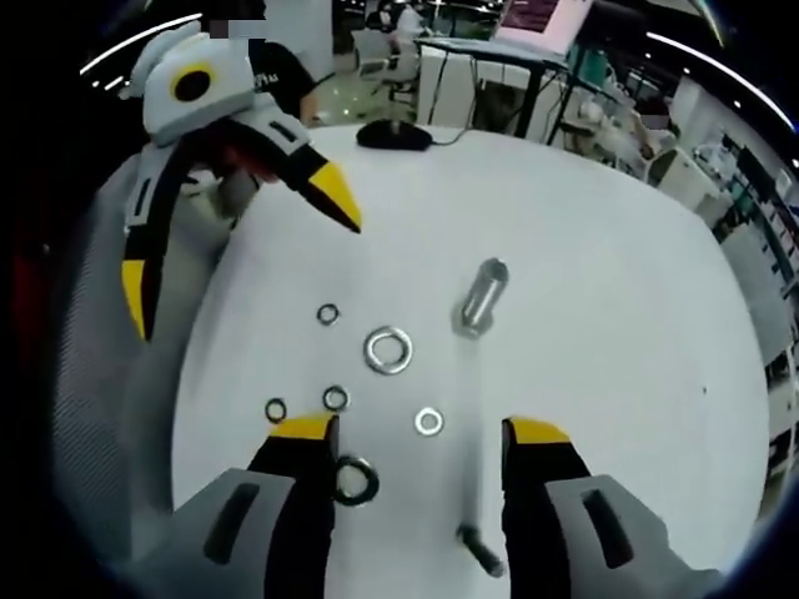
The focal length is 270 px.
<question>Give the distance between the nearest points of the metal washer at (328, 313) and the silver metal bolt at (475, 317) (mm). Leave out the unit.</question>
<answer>88</answer>
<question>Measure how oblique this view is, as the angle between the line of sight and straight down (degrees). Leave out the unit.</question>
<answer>31</answer>
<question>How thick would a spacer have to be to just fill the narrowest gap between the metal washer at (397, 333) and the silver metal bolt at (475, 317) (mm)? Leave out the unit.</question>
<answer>34</answer>
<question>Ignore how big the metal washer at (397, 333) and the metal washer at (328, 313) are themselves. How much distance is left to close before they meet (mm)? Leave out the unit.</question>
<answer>29</answer>
